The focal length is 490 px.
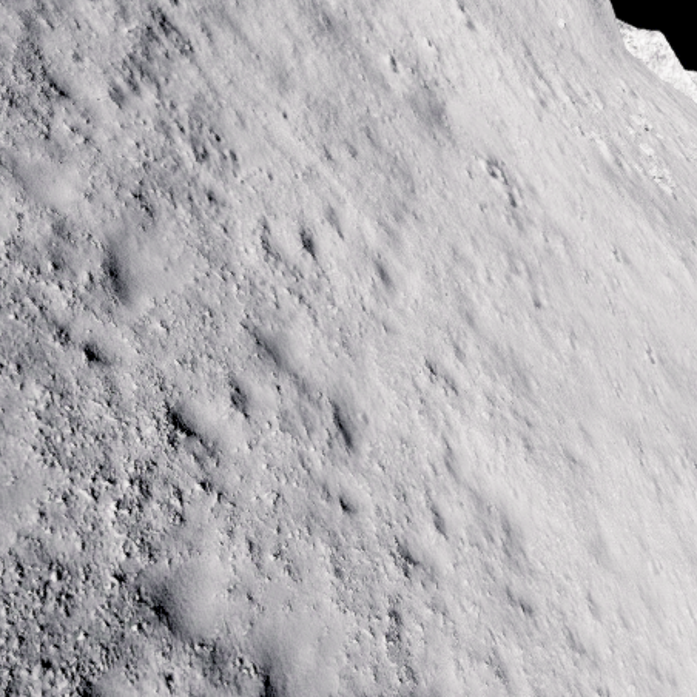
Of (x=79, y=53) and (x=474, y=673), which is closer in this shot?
(x=474, y=673)

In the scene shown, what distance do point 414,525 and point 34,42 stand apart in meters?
9.87

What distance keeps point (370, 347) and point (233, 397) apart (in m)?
3.42

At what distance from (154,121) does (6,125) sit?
2670 millimetres

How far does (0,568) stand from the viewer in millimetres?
4253

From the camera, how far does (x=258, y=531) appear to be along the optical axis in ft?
20.3

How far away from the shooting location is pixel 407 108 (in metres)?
15.9

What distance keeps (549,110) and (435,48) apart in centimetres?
680

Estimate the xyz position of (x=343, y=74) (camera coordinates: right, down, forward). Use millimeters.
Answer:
(-200, -7588, 14600)

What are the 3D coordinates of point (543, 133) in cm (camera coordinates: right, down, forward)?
(790, -864, 2144)

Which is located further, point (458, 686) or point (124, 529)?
point (458, 686)

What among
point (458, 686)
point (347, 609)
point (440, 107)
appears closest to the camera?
point (347, 609)

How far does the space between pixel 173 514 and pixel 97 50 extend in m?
8.30

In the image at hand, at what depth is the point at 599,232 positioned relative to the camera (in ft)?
62.7

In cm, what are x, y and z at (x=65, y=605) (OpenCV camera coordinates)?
(-274, 249, 444)

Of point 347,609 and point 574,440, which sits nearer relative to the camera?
point 347,609

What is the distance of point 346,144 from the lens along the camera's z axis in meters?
12.9

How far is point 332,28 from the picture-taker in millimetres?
15596

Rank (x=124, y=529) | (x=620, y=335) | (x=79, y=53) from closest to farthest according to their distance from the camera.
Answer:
(x=124, y=529) < (x=79, y=53) < (x=620, y=335)

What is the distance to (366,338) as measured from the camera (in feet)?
31.8

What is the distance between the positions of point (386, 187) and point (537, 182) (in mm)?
8171

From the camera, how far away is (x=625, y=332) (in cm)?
1624

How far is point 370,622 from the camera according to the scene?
6.60 metres
